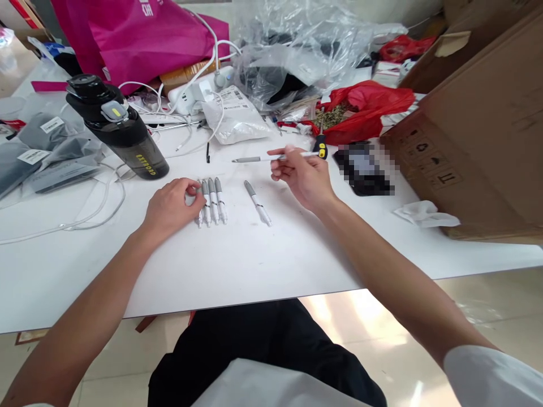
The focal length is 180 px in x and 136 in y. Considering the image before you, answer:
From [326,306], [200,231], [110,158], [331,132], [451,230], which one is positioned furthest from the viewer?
[326,306]

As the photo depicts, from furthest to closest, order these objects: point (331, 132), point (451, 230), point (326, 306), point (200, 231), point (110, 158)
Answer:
point (326, 306) → point (331, 132) → point (451, 230) → point (110, 158) → point (200, 231)

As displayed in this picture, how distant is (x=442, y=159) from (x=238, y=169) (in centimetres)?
40.3

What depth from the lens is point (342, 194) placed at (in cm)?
46.8

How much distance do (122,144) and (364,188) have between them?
0.510 m

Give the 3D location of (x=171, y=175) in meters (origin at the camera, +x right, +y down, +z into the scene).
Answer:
(-0.234, -0.087, 0.373)

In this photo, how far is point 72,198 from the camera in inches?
11.27

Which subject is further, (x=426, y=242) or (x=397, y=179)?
(x=397, y=179)

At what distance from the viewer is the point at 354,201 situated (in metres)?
0.459

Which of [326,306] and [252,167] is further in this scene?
[326,306]

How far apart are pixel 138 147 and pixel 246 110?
301 mm

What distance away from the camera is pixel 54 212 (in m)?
0.263

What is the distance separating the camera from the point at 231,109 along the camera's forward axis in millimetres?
433

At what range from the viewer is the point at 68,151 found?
11.53 inches

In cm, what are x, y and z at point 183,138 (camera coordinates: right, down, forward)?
(-23.5, -22.9, 43.4)

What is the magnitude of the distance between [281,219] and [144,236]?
25.4 centimetres

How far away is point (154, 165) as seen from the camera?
0.337 m

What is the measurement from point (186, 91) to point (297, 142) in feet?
1.130

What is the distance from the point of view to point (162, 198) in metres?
0.270

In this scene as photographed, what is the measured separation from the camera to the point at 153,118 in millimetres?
431

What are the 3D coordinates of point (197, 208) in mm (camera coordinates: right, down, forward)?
(-140, 13, 310)

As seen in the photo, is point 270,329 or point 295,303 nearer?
point 270,329

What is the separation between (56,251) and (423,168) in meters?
0.773
